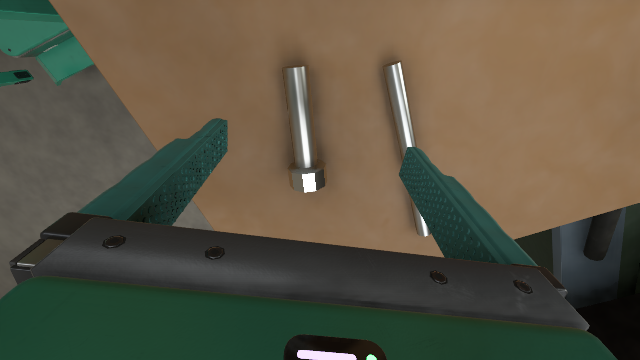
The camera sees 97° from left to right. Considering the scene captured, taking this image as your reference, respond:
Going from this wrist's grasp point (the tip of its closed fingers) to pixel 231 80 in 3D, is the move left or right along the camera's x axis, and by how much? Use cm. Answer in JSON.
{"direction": "left", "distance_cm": 7.5}

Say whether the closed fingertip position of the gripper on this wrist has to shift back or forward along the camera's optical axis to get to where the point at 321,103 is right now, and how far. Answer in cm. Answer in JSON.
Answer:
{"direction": "forward", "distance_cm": 4.8}

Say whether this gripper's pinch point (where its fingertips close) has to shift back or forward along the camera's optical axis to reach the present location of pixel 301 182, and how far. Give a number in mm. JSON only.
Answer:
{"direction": "forward", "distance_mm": 45}

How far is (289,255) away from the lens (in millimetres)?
74

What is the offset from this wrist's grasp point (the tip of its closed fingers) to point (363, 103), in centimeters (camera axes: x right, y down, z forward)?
(4.1, -4.6, 4.8)

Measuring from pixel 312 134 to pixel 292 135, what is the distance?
18mm

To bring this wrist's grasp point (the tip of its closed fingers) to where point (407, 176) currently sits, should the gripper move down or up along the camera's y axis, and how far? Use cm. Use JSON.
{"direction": "down", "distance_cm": 2.0}

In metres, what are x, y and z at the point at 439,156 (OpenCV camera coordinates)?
(0.118, -0.023, 0.279)

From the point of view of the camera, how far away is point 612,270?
93.5 cm

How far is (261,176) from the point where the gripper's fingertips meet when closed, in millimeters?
101

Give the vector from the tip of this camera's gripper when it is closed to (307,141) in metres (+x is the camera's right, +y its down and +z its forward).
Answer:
(-0.009, -0.011, 0.042)

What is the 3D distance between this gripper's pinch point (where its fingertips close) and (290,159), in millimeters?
77

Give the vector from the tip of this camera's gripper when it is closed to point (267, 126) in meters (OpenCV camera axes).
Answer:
(-0.047, -0.027, 0.057)

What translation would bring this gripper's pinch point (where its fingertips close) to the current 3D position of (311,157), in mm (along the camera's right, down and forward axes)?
(-6, 2, 50)

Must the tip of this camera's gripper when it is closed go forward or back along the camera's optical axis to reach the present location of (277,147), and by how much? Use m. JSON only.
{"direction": "forward", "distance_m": 0.067}

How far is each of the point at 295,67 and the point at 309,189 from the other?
103 millimetres

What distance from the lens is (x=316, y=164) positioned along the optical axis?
26.4 centimetres

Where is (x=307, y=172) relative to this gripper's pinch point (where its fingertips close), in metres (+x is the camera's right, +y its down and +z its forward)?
(-0.009, 0.016, 0.043)

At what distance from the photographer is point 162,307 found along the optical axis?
0.181 ft
